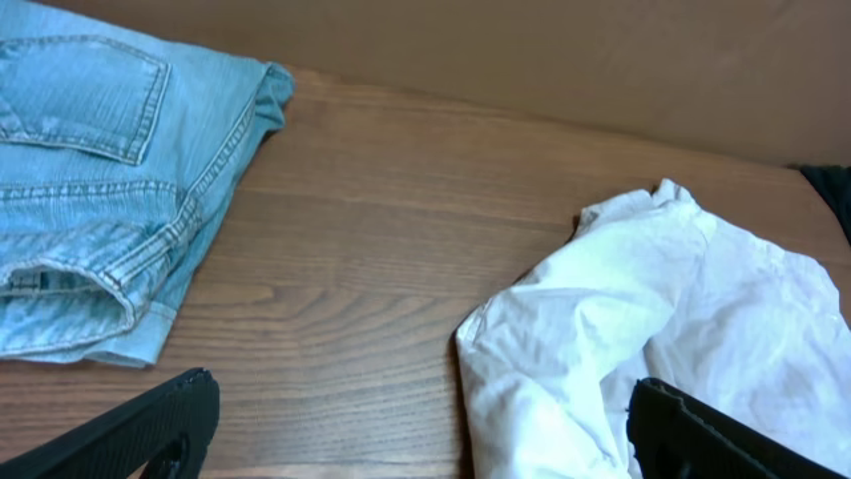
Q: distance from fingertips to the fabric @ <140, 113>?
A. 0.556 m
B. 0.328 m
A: B
